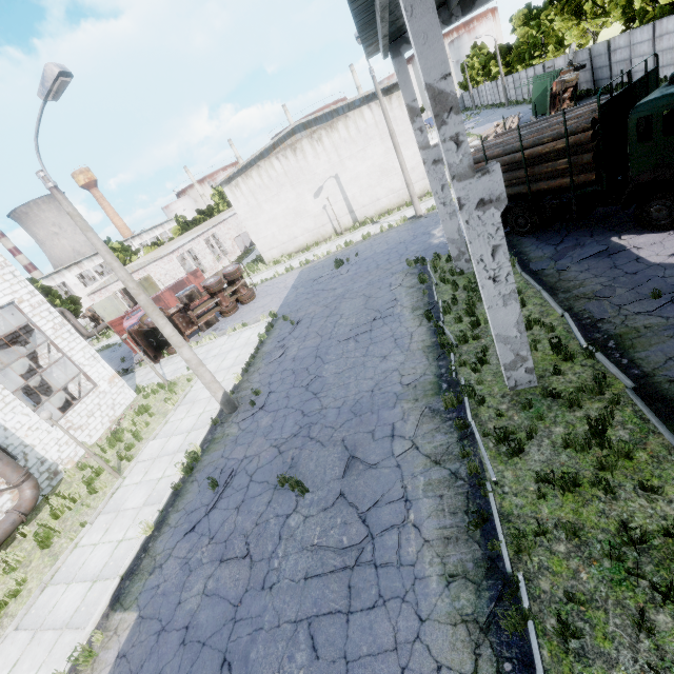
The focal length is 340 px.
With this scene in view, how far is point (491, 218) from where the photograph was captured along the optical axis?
19.4 ft

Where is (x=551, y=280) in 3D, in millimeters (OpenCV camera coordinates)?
(6772, -1780, 10648)

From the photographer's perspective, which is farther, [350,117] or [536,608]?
[350,117]

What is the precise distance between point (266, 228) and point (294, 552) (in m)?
28.1

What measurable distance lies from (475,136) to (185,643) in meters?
49.4

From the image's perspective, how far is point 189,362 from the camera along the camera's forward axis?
37.8ft

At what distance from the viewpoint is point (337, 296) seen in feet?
58.2

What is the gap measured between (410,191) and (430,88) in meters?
18.4

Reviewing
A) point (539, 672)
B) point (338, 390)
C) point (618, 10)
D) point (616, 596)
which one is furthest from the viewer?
point (618, 10)

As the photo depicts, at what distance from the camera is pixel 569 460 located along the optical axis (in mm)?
6035

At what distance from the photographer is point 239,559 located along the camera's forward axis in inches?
289

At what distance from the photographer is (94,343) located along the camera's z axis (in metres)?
38.3

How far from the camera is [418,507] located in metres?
6.55

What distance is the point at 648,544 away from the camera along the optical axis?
468cm

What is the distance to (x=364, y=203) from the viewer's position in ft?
92.9

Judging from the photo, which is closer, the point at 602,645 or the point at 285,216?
the point at 602,645

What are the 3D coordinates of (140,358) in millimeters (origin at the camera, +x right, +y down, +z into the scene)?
(-14033, 1543, 24078)

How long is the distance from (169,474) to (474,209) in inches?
462

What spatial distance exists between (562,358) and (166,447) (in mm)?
13148

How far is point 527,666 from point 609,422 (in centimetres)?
414

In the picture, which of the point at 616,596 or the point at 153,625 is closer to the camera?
the point at 616,596

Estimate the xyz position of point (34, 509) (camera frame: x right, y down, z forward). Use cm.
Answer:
(-1195, 680, 1330)

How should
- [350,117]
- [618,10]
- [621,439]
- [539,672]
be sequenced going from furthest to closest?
1. [618,10]
2. [350,117]
3. [621,439]
4. [539,672]
